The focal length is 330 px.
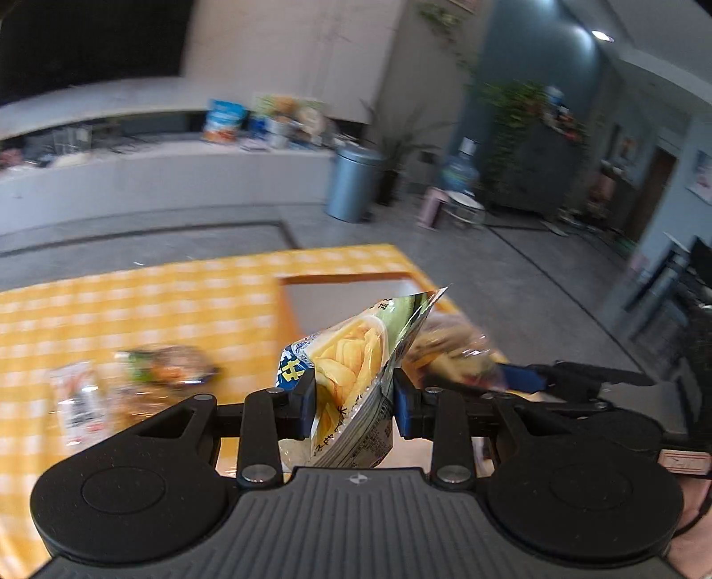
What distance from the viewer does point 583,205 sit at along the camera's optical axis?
145.42 inches

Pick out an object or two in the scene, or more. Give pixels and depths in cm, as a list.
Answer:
- chip packet [351,356]: 13.7 cm

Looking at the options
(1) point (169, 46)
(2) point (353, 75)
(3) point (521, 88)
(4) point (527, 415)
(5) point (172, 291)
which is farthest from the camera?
(3) point (521, 88)

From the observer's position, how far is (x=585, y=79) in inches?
93.32

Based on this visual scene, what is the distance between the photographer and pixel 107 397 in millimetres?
318

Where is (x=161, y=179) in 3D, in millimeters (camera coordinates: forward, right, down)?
(1336, -956, -579)

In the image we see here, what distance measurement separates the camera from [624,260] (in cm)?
319.7

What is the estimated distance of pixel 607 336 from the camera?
1.596 metres

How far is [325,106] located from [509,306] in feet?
5.010

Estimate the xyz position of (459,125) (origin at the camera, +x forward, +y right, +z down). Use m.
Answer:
(2.221, 0.779, -1.329)

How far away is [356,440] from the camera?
127 millimetres

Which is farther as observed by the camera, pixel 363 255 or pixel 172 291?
pixel 363 255

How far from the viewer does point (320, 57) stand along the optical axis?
1.510 metres

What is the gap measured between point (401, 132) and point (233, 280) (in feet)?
6.372

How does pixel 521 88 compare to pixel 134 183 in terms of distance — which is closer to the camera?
pixel 134 183

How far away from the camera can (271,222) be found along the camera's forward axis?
158.2 cm

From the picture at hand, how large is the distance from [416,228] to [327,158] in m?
0.665

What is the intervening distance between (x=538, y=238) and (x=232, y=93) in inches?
101.22
